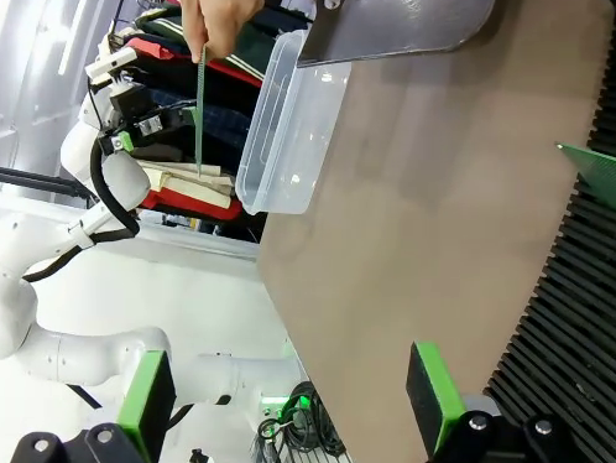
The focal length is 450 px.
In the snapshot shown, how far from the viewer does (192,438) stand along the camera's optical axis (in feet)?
5.958

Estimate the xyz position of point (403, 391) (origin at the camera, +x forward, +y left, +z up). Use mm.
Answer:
(435, -100, -164)

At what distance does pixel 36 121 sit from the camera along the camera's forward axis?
13.456 feet

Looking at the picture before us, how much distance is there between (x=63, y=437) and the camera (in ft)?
6.609

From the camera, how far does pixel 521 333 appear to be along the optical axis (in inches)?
11.70

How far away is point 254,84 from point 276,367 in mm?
1238

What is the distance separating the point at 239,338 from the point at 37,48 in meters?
3.453

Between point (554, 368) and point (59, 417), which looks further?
point (59, 417)

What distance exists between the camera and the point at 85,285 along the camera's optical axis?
1832 millimetres

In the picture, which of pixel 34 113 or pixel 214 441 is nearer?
pixel 214 441

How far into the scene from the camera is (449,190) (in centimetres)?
44.0

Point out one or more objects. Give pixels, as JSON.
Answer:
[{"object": "clear box", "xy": [295, 121]}]

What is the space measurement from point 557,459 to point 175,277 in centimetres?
199.0

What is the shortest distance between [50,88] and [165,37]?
356.1 cm

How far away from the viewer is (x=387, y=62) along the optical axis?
62.0 centimetres

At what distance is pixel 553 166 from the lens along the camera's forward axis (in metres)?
0.315

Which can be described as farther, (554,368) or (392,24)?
(392,24)

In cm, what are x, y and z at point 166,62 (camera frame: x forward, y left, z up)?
(169.7, 57.9, 70.0)
